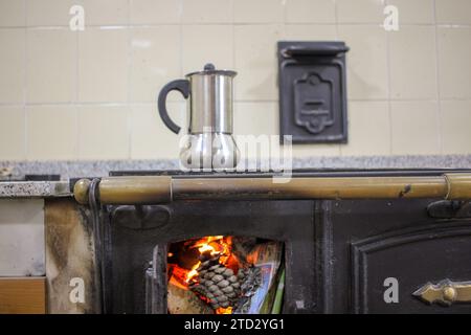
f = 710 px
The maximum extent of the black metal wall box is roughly 0.8 feet.
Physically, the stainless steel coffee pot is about 0.7 feet in length.
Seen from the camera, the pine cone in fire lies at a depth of 4.3 feet.
